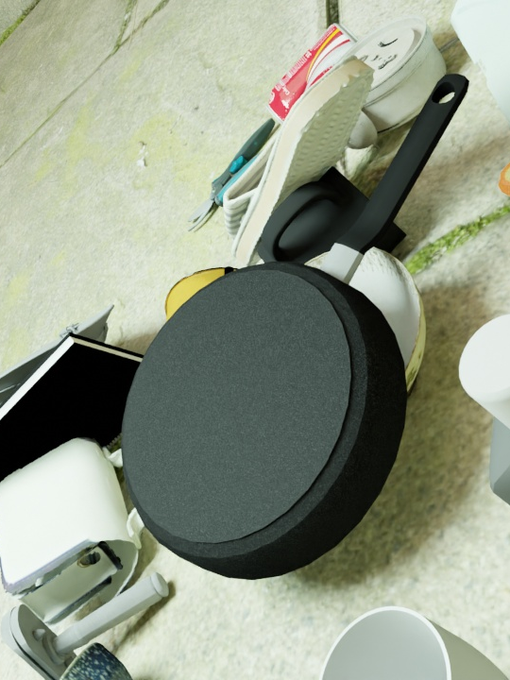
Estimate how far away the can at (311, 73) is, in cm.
84.2
